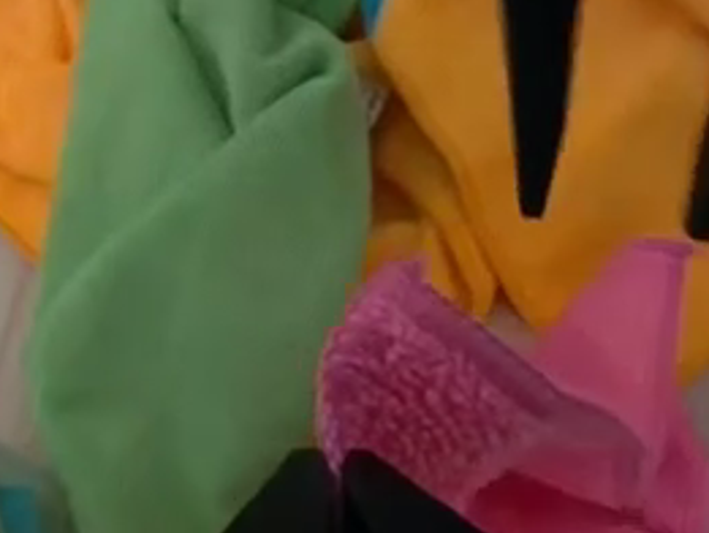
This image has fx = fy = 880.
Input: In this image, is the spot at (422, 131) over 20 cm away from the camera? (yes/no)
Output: Yes.
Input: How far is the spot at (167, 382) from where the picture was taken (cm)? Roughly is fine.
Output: 29 cm.
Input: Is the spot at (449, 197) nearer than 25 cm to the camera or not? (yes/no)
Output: No.
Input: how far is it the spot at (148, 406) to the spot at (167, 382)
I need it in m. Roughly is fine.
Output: 0.01 m.
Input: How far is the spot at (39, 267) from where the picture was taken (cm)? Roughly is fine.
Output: 33 cm.
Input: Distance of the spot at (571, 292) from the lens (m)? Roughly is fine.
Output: 0.32 m.
